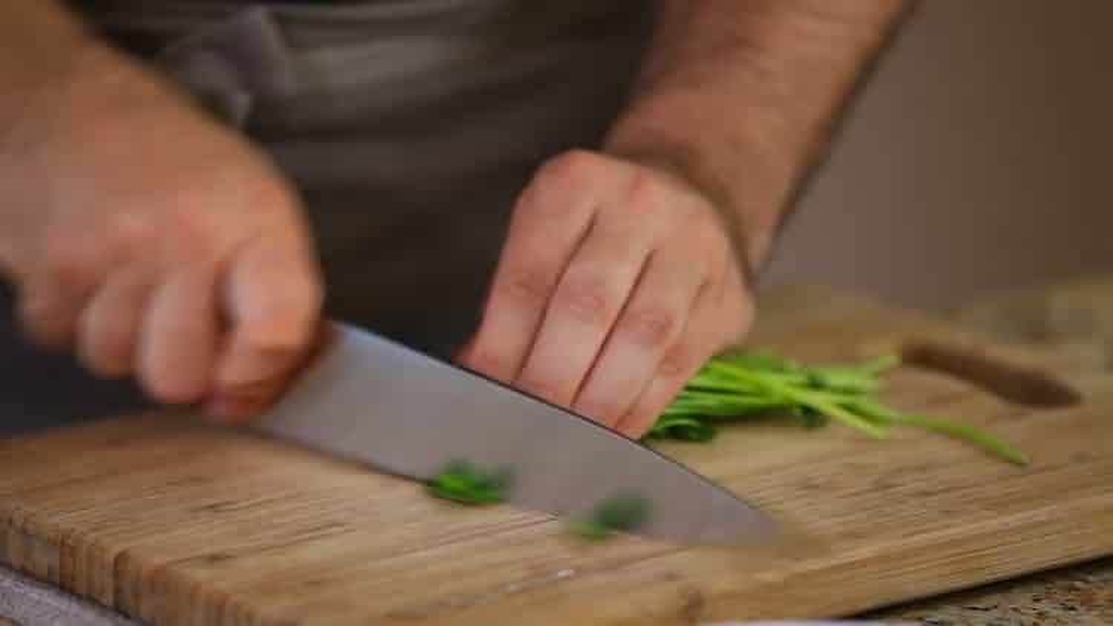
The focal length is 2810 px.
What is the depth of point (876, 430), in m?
1.186
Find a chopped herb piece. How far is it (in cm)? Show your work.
Pixel: (469, 484)
Edges: (429, 481), (508, 487)
Apparent span = sqrt((508 - 429)**2 + (487 - 481)**2) = 79 px
Physical span ~ 3.1 cm
Distance from the camera = focal length * physical span / apparent span = 2810 * 3.1 / 79 = 110.3 cm
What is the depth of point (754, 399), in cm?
118.7
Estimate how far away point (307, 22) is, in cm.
127.0
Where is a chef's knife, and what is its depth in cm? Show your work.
Pixel: (494, 435)
Edges: (299, 377), (775, 528)
Apparent span = sqrt((775 - 299)**2 + (528 - 377)**2) = 499 px
Physical span ~ 19.2 cm
Distance from the camera = focal length * physical span / apparent span = 2810 * 19.2 / 499 = 108.1 cm
